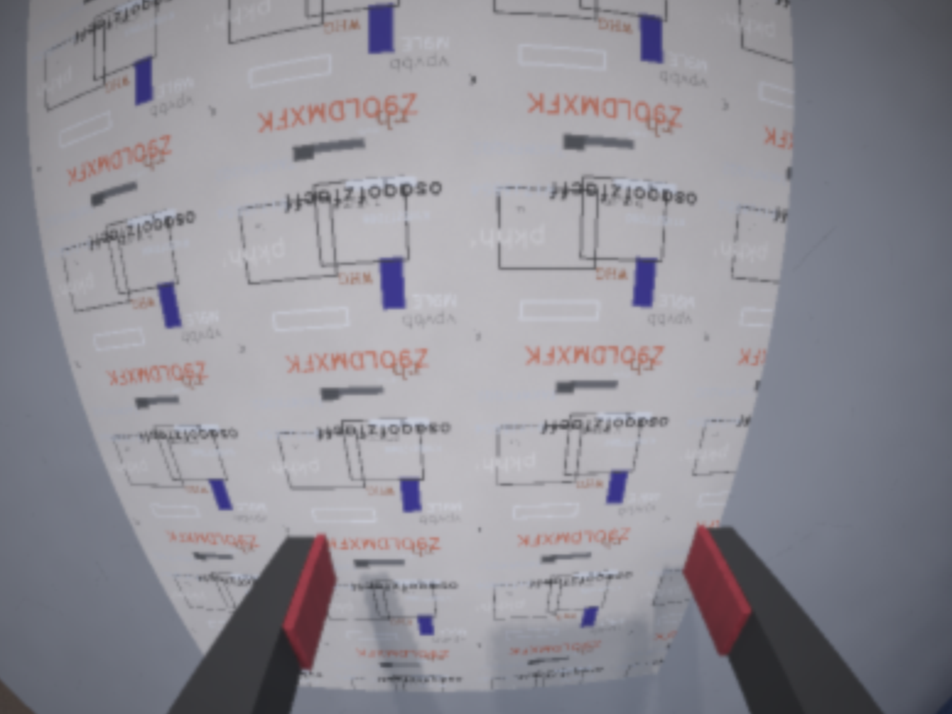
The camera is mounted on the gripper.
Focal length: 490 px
In this image, the sheet of paper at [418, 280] sits on the gripper's left.
In the gripper frame, the vertical correction needed to align with the spot at [933, 303] is 2.7 in up.
For the fingers to point right at the sheet of paper, the wrist-cam view says move up.
In the left-right direction, the spot at [933, 303] is displaced from the claw by 5.9 in to the right.
The arm's lateral step to align the jaws with the spot at [543, 89] is 0.2 in to the right.
Aiming the end effector at the spot at [543, 89] requires, in the camera image, a move up.
Measured along the approach axis, the fingertips are short of the spot at [543, 89] by 1.1 in.
